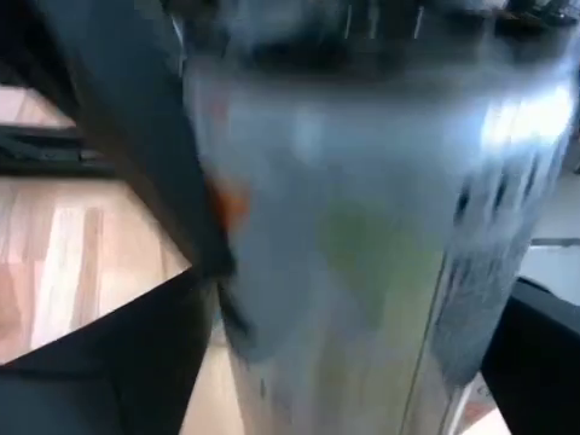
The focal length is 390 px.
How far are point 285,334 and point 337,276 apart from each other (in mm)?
15

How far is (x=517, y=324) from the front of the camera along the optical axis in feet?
0.25

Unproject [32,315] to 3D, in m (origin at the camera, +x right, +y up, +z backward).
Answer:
(-0.202, -0.077, -0.315)

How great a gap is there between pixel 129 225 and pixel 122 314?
0.36 meters

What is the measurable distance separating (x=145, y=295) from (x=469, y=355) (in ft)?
0.21

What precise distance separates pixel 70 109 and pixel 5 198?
1.328ft

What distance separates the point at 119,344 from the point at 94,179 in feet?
1.41

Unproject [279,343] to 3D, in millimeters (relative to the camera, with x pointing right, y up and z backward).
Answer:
(-2, -20, -63)

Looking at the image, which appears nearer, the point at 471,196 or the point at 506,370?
the point at 471,196

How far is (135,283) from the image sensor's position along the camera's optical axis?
14.18 inches

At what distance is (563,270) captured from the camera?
80.31 inches

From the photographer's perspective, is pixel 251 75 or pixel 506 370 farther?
pixel 506 370

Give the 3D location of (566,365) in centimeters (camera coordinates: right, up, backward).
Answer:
(4.7, -2.5, -6.5)

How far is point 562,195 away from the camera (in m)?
2.68

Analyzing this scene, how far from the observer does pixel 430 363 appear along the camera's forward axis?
62mm

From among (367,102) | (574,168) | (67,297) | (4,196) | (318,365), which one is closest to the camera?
(367,102)

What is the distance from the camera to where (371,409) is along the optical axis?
66 mm

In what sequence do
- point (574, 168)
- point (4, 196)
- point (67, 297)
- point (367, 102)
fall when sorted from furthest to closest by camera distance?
point (574, 168) → point (4, 196) → point (67, 297) → point (367, 102)

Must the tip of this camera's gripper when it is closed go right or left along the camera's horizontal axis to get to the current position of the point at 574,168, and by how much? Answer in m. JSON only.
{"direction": "right", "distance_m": 2.282}

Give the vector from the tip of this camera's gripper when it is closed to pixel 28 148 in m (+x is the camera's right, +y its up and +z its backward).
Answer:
(-0.284, 0.089, -0.304)

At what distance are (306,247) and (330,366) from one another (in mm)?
23

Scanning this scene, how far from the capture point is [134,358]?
6.5 centimetres

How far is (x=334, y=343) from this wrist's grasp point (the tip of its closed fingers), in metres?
0.05

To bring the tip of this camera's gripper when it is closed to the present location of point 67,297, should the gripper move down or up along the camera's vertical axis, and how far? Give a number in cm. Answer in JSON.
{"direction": "down", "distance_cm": 4.9}

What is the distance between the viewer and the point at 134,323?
71 millimetres

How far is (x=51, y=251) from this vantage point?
362 mm

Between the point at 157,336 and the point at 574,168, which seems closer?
the point at 157,336
